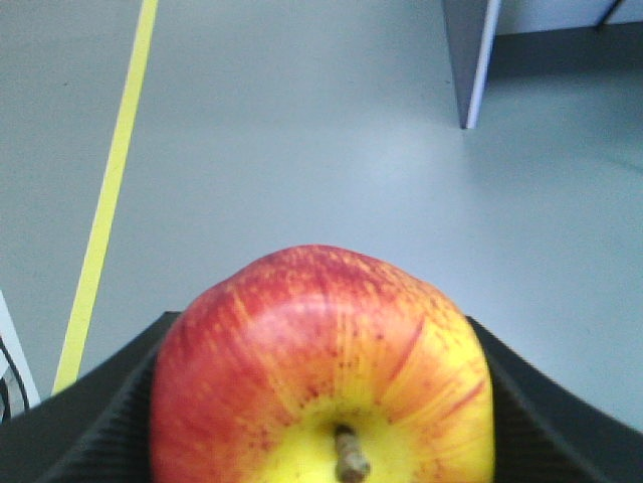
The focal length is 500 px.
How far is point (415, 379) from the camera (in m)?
0.09
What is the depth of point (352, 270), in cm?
10.0
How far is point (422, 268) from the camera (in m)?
1.23
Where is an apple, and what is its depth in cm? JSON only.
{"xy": [323, 366], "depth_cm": 8.5}
